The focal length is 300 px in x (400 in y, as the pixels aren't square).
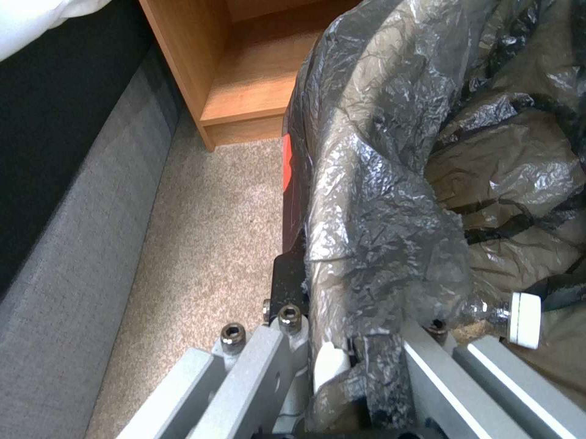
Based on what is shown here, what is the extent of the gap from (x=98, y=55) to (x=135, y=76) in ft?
0.457

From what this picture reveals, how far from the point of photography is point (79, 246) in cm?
44.6

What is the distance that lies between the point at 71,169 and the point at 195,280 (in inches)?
8.86

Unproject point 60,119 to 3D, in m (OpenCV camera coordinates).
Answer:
(-0.317, -0.105, 0.406)

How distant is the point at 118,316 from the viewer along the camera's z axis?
520mm

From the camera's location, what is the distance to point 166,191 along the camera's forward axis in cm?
65.0

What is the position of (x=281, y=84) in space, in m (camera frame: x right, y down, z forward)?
(-0.021, -0.213, 0.616)

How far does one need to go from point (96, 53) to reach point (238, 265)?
0.336 metres

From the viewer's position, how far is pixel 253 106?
60.7 cm

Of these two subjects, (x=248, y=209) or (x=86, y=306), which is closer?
(x=86, y=306)

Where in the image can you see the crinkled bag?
(390,182)

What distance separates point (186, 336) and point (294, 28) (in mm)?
557

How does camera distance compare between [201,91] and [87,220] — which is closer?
[87,220]

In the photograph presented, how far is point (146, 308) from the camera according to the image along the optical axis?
0.529 metres

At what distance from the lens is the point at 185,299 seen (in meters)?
0.519

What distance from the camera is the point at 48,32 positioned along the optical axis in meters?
0.379

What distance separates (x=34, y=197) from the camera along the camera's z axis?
37.9 centimetres

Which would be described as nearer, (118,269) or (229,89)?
(118,269)
